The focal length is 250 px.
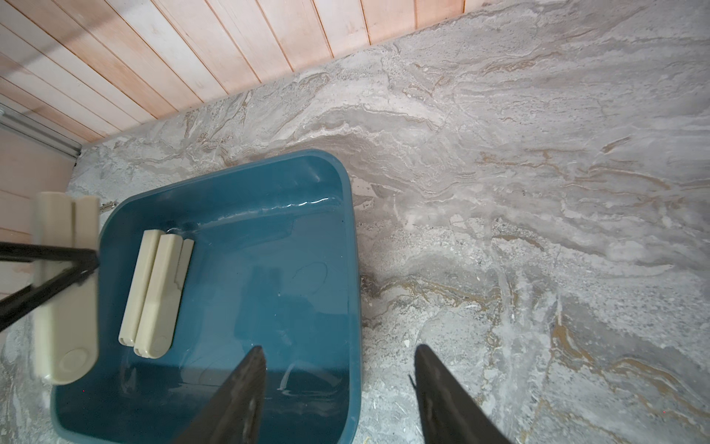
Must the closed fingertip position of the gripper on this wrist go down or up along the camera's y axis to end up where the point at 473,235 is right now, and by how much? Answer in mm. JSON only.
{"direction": "up", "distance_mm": 36}

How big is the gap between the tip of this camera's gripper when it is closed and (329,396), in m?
0.178

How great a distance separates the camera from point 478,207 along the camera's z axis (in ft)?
0.804

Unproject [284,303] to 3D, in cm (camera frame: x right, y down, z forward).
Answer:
(-6.6, 9.0, 28.4)

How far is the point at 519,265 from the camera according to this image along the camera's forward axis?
21.9cm

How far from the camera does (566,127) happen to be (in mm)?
239

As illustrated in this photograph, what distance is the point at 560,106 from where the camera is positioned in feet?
0.809

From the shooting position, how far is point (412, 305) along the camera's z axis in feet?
0.787

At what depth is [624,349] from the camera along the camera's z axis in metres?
0.182

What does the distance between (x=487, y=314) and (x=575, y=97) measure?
0.715 ft

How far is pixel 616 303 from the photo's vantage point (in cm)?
19.0

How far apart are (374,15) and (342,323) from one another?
378mm

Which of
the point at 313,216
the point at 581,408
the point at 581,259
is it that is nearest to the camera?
the point at 581,408

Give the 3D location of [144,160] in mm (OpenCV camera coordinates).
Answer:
(-393, -109, 495)

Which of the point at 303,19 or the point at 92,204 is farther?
the point at 303,19

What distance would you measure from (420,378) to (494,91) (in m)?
0.298

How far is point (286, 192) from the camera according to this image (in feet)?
1.017

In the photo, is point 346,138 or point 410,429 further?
point 346,138

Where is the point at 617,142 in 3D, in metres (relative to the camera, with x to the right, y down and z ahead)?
(0.246, -0.064, 0.221)

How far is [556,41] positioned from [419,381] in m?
0.359

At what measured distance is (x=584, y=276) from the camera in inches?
7.94

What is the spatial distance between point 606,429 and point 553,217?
14.6cm

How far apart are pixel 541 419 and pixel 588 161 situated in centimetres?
20.6

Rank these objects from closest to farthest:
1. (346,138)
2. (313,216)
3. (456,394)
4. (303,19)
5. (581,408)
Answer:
(456,394) → (581,408) → (313,216) → (346,138) → (303,19)

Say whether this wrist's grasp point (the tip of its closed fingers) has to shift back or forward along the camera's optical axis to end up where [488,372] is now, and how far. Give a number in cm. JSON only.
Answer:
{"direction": "forward", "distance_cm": 10.9}

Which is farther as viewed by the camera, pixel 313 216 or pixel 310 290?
pixel 313 216

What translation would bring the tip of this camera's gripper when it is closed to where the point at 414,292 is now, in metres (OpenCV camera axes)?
(0.071, 0.016, 0.147)
